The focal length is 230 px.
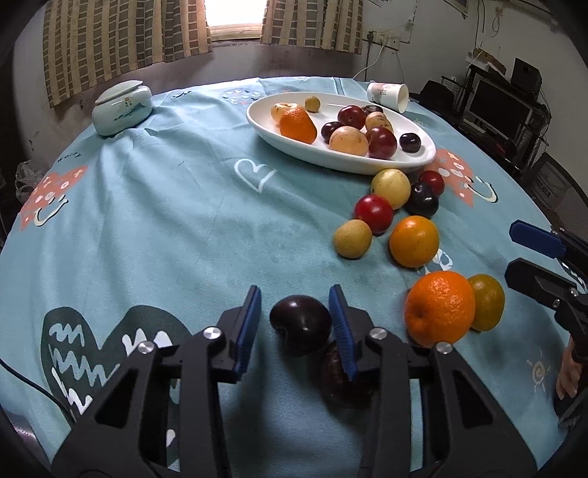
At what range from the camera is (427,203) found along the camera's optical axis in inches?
7.05

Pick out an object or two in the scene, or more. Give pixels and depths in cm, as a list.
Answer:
- worktop (154, 228): 16.0 cm
- dark plum (300, 325): 10.1 cm
- white plate (287, 141): 19.5 cm

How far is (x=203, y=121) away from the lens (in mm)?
301

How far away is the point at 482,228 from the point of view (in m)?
0.188

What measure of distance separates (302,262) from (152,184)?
170 millimetres

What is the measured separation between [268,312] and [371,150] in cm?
20.0

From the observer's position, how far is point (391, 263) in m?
0.153

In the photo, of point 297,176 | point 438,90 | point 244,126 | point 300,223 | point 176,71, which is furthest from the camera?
point 438,90

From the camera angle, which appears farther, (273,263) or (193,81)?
(193,81)

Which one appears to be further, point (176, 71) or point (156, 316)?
point (176, 71)

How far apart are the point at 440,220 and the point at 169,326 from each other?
0.796 ft

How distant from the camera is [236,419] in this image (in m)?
0.082

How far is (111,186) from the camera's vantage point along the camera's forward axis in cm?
18.7

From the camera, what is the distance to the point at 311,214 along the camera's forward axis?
17.6cm

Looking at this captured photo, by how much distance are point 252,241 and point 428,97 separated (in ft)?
4.308

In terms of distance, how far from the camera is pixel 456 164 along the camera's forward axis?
276 mm

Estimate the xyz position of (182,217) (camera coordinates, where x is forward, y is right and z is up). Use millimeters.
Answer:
(170, -91, 13)

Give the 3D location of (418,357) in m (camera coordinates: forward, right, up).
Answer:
(0.066, 0.047, -0.047)
